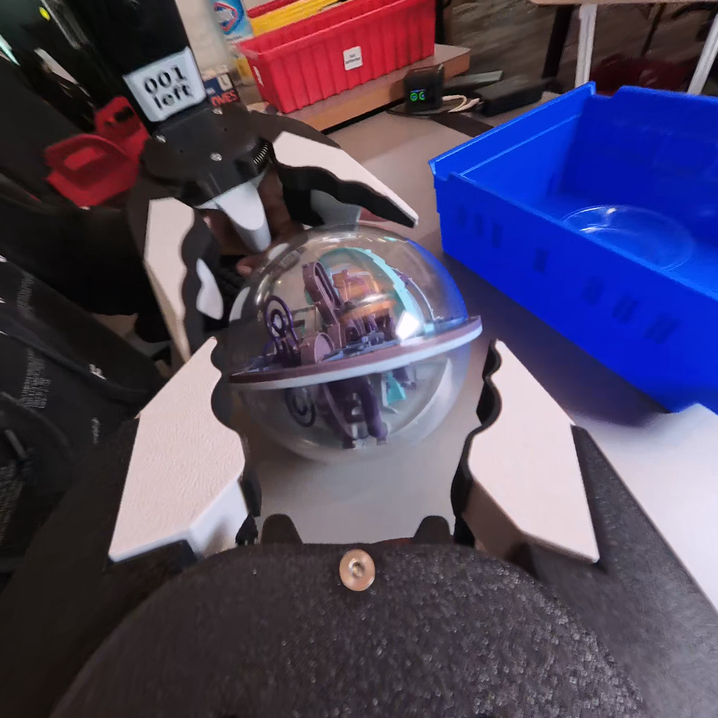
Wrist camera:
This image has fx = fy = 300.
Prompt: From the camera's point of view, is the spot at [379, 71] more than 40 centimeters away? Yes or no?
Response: Yes

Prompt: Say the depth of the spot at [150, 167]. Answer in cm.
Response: Approx. 17.8 centimeters

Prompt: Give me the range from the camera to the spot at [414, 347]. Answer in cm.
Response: Approx. 11.5 centimeters

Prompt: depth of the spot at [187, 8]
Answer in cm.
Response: Approx. 79.7 centimeters

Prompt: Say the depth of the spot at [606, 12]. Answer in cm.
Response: Approx. 280.1 centimeters

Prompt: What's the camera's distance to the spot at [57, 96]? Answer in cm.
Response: Approx. 284.1 centimeters

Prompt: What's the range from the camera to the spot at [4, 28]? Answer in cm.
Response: Approx. 353.4 centimeters

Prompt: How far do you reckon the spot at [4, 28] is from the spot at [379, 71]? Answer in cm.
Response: Approx. 602.1 centimeters

